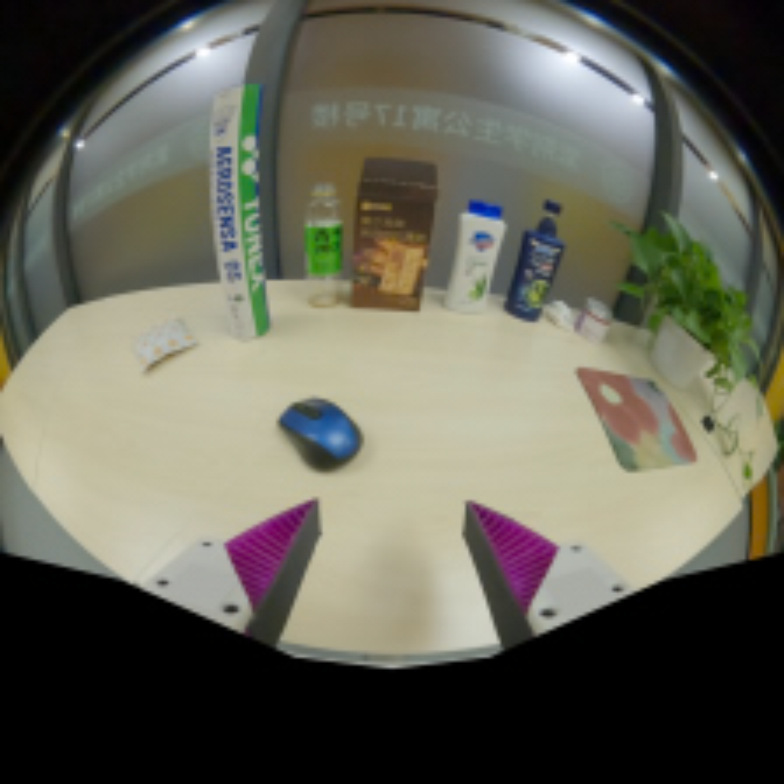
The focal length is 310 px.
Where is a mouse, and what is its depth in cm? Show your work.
Position in the image: (323, 435)
Edge pixels: (301, 450), (341, 411)
Size in pixels = sqrt((341 - 301)**2 + (450 - 411)**2) = 56 px
Physical size ~ 5.3 cm
Depth = focal length * physical size / size in pixels = 310 * 5.3 / 56 = 29.3 cm
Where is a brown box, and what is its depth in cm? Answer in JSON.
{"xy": [397, 204], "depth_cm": 38.5}
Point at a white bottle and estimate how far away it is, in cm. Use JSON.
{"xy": [481, 236], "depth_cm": 42.8}
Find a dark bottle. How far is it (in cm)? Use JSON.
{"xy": [540, 253], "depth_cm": 44.4}
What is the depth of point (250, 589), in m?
0.075
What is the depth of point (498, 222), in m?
0.414
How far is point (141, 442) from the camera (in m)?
0.271
